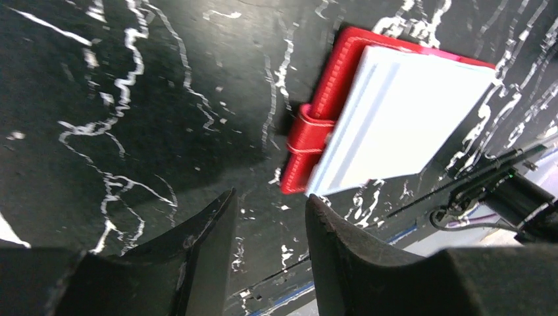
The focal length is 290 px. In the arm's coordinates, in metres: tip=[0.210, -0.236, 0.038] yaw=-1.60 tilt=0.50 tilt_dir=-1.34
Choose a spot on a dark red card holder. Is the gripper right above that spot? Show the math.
Dark red card holder: pixel (318, 114)
Going straight down, the gripper lands at: (251, 168)
Error right in the picture: about 0.037 m
Error up in the picture: about 0.030 m
Picture right, in the arm's axes = (cos(yaw), sin(yaw)) = (cos(-1.60), sin(-1.60)) = (-0.029, -1.000)
Picture up, in the arm's axes = (-sin(yaw), cos(yaw)) = (1.000, -0.029)
Move = error right * picture right + error up * picture up = 0.037 * (-0.029, -1.000) + 0.030 * (1.000, -0.029) = (0.029, -0.038) m
New position = tip + move = (0.210, -0.236) + (0.029, -0.038) = (0.239, -0.274) m
Length of the move = sqrt(0.029^2 + (-0.038)^2) = 0.048 m
Lined up (within 0.02 m)? 0.048 >= 0.02, so no
